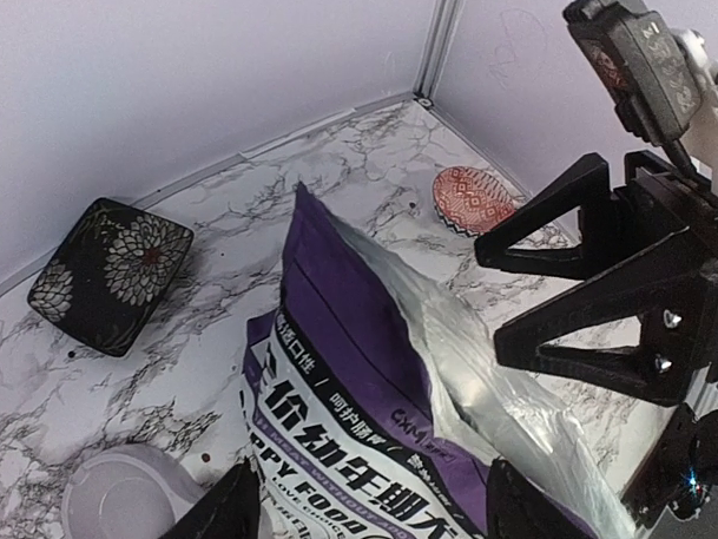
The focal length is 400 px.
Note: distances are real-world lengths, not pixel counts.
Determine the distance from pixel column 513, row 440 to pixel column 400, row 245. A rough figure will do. Around 16 inches.
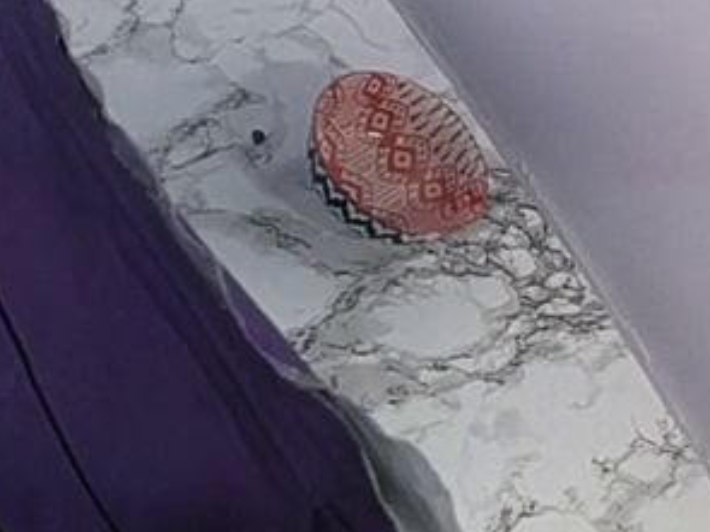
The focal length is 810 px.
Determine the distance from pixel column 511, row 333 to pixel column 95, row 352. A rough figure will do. Around 17 inches.
